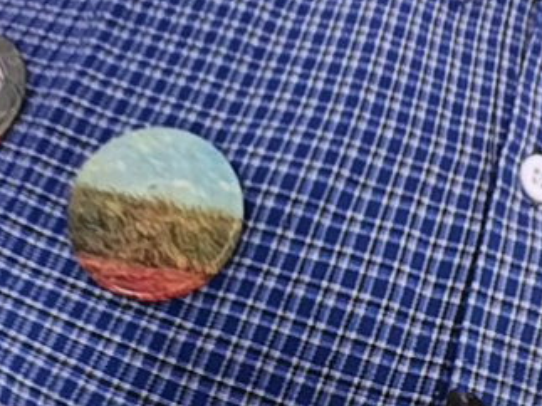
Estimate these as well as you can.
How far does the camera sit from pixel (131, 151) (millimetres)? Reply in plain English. Looking through the camera, pixel (131, 151) is about 142mm away.
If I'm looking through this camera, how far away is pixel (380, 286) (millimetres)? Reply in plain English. In camera coordinates, pixel (380, 286) has a depth of 134mm.
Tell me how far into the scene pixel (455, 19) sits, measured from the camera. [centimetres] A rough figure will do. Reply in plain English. Pixel (455, 19) sits 16cm from the camera.
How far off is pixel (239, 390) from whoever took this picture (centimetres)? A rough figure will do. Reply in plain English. The camera sees pixel (239, 390) at a depth of 13cm.
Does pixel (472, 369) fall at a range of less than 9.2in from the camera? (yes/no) Yes
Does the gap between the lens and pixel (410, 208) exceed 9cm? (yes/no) Yes
